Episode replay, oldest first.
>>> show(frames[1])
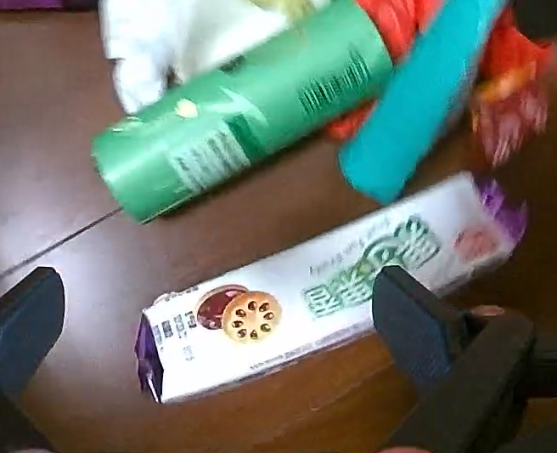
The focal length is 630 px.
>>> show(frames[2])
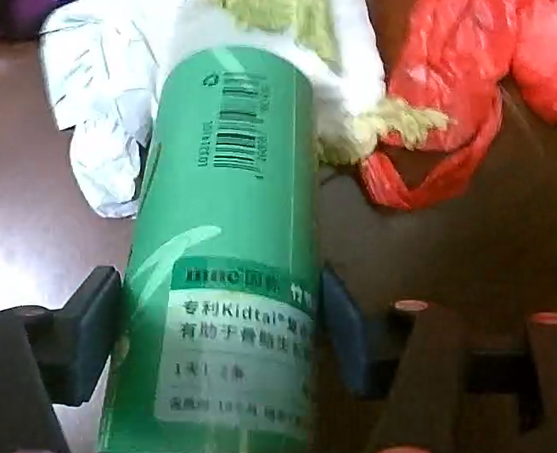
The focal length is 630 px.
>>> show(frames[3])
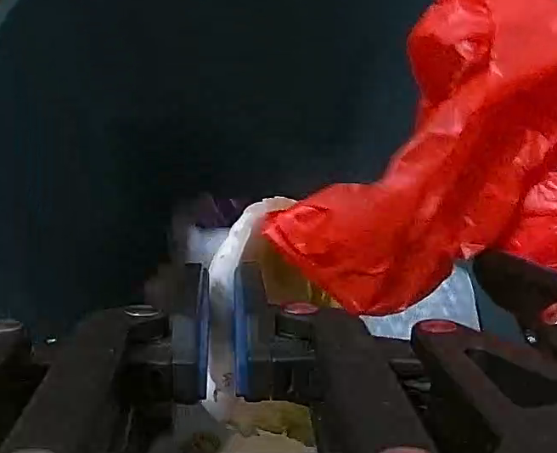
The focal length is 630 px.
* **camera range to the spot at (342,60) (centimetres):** 33
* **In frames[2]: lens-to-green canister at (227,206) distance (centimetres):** 14
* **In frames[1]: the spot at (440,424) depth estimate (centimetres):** 7
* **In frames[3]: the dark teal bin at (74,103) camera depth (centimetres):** 27
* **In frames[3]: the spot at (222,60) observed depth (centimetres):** 30
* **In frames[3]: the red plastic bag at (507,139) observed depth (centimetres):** 15
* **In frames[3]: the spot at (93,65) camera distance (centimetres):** 27
